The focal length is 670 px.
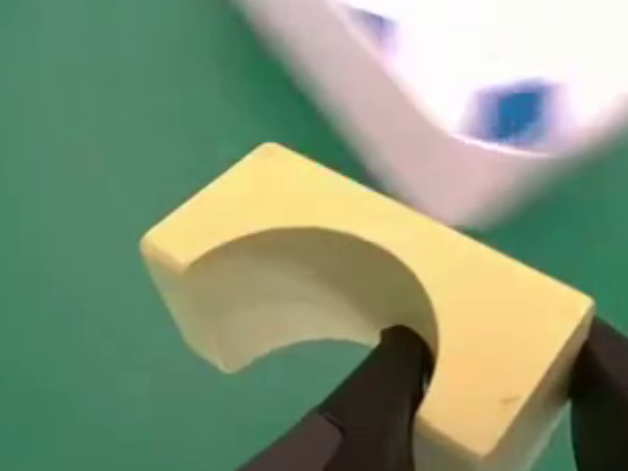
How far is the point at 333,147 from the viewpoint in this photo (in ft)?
0.959

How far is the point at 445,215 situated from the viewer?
27.2 cm

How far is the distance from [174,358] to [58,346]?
0.040 m

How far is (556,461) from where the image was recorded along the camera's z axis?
0.796 feet

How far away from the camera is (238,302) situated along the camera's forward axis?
117 mm

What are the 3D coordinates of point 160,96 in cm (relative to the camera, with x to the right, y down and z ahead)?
(-6.4, -5.9, 29.7)

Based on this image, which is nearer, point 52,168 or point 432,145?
point 432,145

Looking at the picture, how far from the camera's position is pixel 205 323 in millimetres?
116

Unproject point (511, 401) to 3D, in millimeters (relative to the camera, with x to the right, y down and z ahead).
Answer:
(25, 21, 81)

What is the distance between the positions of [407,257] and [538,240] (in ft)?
0.655

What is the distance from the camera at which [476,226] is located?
0.282 m

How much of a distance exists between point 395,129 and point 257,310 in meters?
0.144

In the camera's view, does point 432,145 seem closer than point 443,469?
No

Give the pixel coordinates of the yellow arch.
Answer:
(372, 327)

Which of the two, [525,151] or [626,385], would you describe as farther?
[525,151]

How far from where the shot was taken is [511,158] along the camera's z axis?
214 mm

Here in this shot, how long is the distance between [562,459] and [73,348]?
185 millimetres

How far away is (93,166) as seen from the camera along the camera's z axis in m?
0.282
